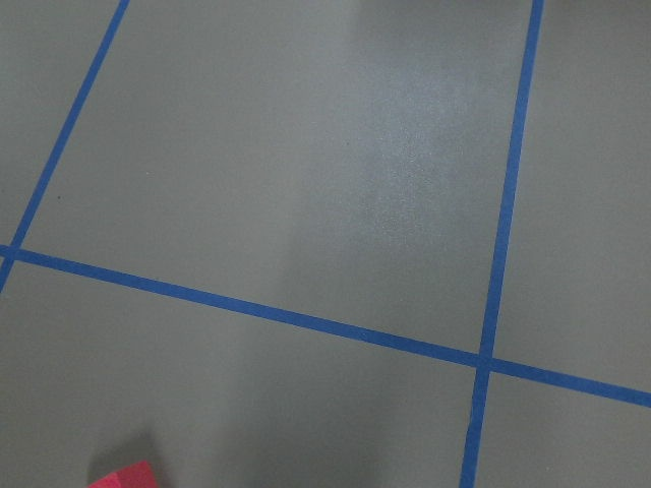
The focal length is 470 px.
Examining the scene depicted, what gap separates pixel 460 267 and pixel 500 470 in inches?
5.86

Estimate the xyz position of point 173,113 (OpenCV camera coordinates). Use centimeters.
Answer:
(-14.1, -11.9, 43.3)

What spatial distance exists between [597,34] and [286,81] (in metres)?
0.288

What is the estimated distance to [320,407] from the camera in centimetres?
35.2

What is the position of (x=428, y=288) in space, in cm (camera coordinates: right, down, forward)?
(8.2, 3.7, 37.2)

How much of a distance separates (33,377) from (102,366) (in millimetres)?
57

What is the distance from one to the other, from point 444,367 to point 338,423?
90 millimetres

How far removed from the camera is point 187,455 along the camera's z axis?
1.144ft

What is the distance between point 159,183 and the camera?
1.357 ft

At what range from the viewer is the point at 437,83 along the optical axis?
42.3cm

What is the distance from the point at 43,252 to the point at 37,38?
0.229 meters

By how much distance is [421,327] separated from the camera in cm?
36.4

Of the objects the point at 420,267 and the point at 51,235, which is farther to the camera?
the point at 51,235

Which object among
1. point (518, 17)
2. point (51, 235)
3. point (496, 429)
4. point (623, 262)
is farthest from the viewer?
point (518, 17)

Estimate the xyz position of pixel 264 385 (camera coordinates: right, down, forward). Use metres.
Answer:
(-0.047, 0.110, 0.359)

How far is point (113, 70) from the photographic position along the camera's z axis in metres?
0.451

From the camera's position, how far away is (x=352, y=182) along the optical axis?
1.319ft

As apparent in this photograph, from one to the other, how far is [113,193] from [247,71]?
0.166 meters

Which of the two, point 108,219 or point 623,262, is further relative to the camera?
point 108,219

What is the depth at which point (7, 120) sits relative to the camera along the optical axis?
1.453 ft

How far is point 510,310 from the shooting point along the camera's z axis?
0.363 metres

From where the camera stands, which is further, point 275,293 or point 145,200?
point 145,200

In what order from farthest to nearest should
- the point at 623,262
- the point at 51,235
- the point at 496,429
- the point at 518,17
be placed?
1. the point at 518,17
2. the point at 51,235
3. the point at 623,262
4. the point at 496,429
